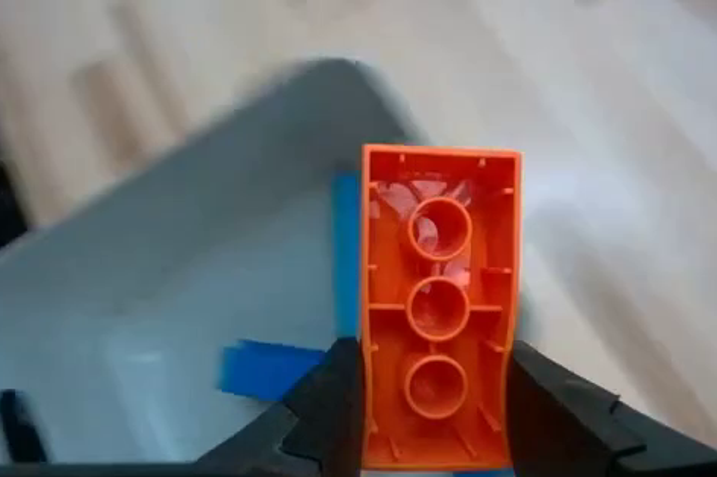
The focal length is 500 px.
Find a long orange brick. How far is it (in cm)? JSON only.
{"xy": [438, 304], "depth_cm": 10.0}
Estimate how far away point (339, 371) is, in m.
0.09
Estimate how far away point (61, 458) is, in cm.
19.8
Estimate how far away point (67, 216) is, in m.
0.18
